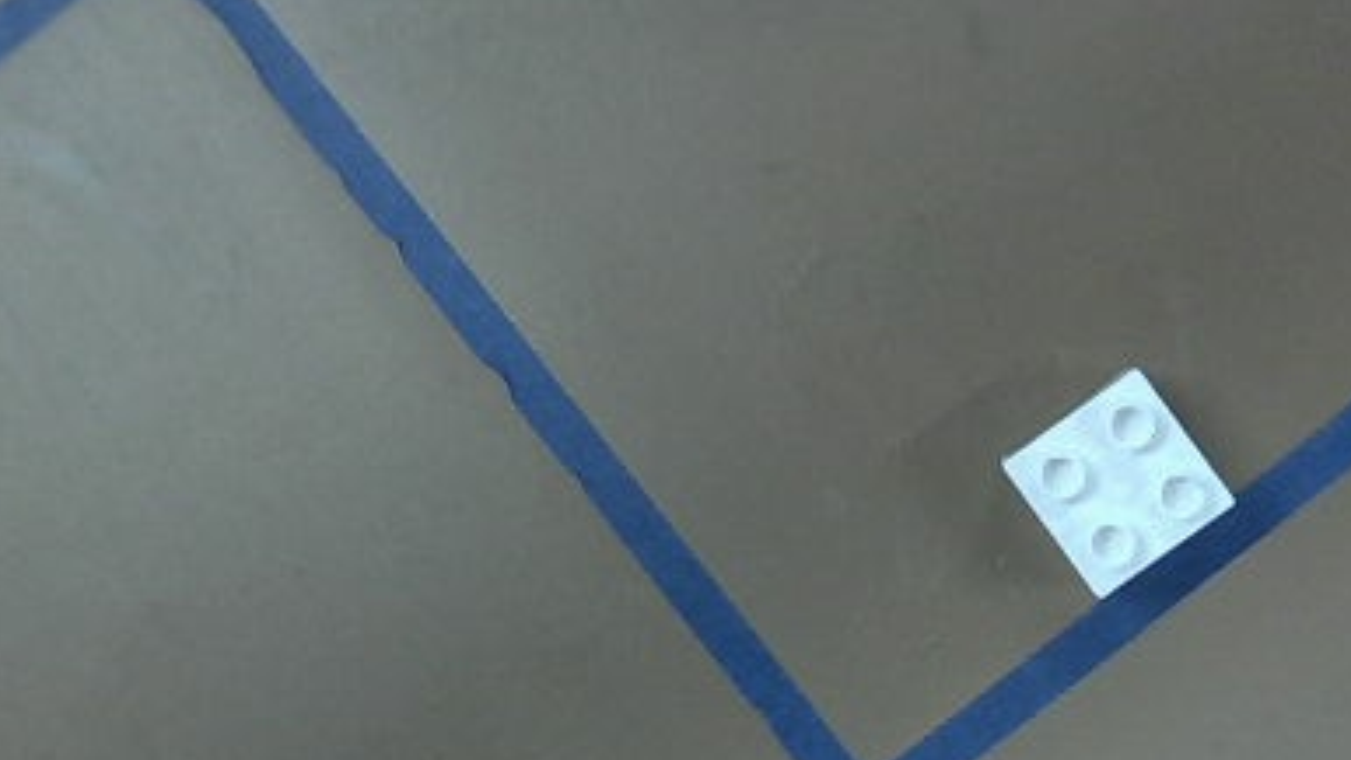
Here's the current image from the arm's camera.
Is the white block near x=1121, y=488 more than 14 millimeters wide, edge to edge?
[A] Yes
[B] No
[A] Yes

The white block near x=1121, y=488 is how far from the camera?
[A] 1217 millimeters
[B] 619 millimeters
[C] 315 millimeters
[C] 315 millimeters

